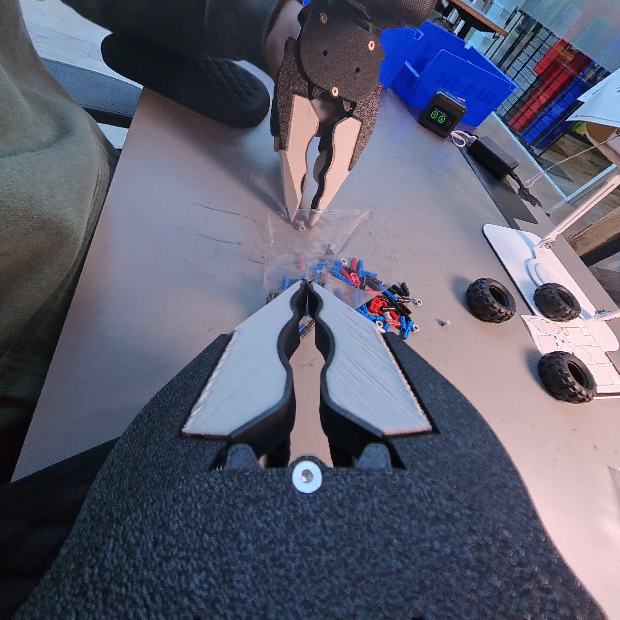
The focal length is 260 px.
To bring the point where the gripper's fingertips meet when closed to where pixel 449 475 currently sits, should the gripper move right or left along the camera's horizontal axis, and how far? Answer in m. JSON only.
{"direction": "right", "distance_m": 0.030}

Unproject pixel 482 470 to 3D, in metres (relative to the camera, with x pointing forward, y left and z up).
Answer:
(0.056, -0.037, -0.035)

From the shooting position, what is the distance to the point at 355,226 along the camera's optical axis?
0.277 m

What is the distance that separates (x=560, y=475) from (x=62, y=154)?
470mm

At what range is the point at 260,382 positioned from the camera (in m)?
0.077

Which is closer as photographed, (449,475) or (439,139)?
(449,475)

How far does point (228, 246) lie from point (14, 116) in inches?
5.49

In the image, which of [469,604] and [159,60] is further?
[159,60]

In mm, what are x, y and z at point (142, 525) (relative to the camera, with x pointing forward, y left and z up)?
(45, 29, -37)

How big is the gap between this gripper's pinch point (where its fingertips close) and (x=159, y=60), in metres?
0.348

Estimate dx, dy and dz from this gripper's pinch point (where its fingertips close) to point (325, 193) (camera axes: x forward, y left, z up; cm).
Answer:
(10.4, -1.5, 10.1)

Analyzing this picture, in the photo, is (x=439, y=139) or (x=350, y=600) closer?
(x=350, y=600)

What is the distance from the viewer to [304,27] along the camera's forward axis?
0.192 m

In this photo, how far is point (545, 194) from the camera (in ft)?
9.864

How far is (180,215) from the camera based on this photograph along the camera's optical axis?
22.8 cm

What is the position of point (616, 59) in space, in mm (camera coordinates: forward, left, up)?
(2963, -3496, 2849)

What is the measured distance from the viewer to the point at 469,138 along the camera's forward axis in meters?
0.599

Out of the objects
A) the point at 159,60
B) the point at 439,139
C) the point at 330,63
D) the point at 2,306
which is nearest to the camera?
the point at 2,306

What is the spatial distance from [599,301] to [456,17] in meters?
4.047

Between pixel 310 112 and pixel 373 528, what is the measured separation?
27.2cm

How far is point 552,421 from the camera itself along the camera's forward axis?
0.264 m

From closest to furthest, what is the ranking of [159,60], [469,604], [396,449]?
[469,604], [396,449], [159,60]

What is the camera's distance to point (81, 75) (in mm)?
353

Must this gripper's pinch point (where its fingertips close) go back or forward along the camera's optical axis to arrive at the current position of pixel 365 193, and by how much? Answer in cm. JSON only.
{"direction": "forward", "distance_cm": 20.0}

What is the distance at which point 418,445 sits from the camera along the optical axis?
61 mm

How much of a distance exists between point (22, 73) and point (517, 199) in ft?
2.423

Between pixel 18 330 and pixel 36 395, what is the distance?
1.49 inches
